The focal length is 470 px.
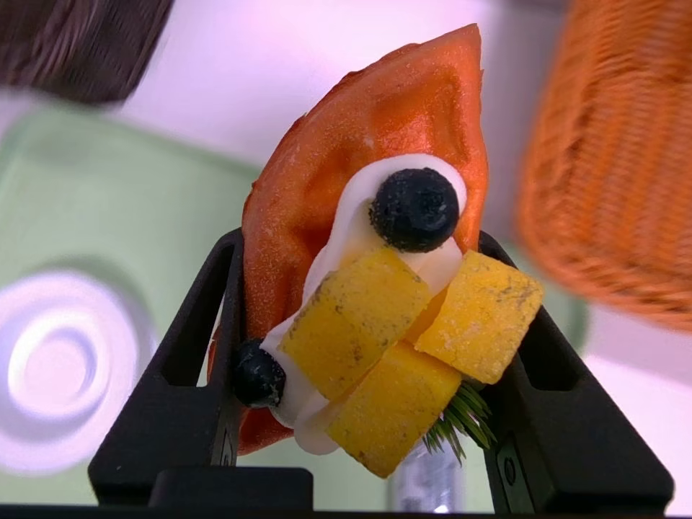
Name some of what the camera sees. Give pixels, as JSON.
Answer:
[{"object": "toy orange pastry slice", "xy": [378, 144]}]

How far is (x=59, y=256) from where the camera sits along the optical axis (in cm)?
28.3

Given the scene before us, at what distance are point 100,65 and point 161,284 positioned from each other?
0.434 feet

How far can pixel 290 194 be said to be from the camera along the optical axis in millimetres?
109

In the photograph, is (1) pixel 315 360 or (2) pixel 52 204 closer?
(1) pixel 315 360

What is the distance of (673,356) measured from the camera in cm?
27.6

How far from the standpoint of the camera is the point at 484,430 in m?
0.09

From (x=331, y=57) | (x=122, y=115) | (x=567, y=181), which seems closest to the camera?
(x=567, y=181)

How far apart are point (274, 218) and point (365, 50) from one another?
0.25 metres

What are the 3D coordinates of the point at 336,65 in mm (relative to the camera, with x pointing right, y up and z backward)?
(-7, 133, -322)

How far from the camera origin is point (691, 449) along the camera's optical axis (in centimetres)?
26.3

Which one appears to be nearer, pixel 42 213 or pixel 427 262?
pixel 427 262

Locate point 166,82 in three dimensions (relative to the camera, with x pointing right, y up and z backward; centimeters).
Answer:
(-12.7, 12.5, -32.0)

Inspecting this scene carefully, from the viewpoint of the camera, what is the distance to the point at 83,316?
255 mm

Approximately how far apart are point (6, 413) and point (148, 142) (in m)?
0.18

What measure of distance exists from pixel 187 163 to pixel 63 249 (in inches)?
3.79

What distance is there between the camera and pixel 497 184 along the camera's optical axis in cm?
29.7

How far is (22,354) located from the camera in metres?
0.25
